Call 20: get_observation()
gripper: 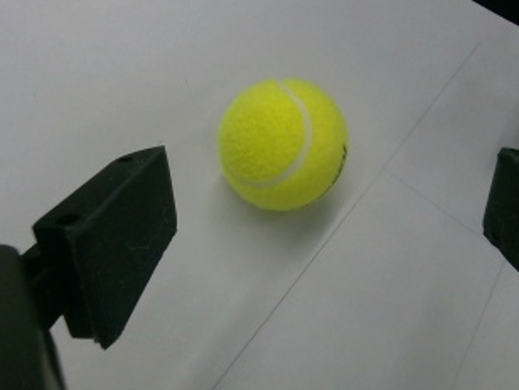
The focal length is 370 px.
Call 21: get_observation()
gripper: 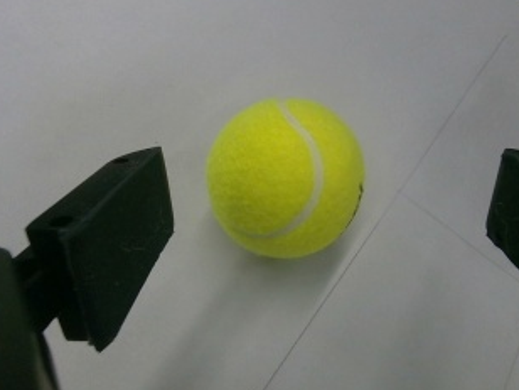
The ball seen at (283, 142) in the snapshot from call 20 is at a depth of 6 inches.
